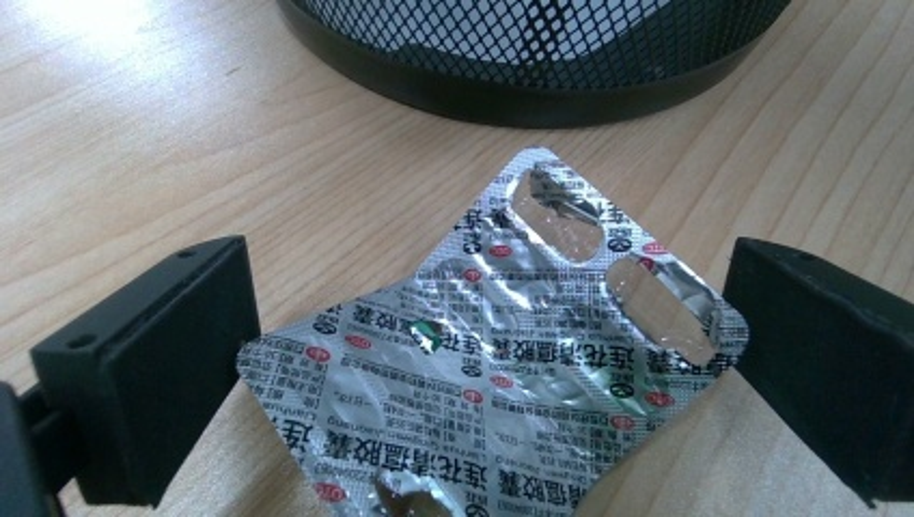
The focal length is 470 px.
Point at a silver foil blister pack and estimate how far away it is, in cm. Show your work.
Pixel: (468, 388)
Edge pixels: (426, 258), (587, 487)
Apparent size = √((587 - 426)² + (487 - 258)²) = 280 px
Actual size ≈ 5.5 cm
Distance from the camera = focal length × actual size / apparent size = 470 × 5.5 / 280 = 9.2 cm
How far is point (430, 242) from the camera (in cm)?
11.6
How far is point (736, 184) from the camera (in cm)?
12.8
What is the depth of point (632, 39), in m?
0.127
